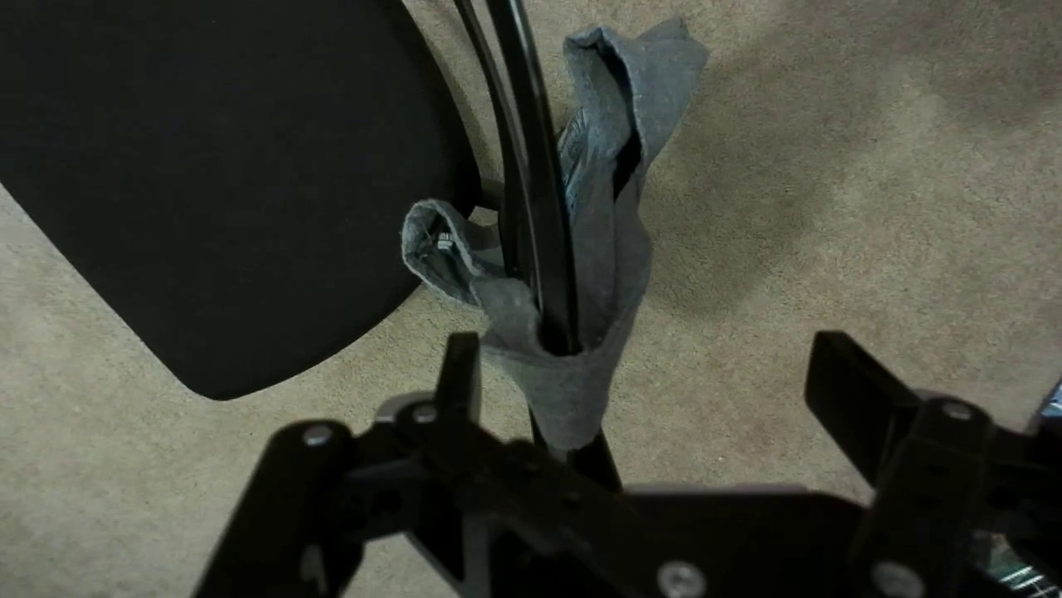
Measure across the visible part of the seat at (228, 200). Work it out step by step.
True size ≈ 46.0 cm
Edge pixels: (14, 200), (489, 200)
Size in the image = 489 - 14 = 475 px
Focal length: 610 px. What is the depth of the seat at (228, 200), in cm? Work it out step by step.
Distance from the camera = focal length * true size / size in the image = 610 * 46.0 / 475 = 59.1 cm
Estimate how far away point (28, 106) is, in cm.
55.6
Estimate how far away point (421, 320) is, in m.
1.18
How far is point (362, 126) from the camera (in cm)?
55.1
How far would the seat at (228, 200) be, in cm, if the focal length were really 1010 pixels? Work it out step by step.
Distance from the camera = focal length * true size / size in the image = 1010 * 46.0 / 475 = 97.8 cm
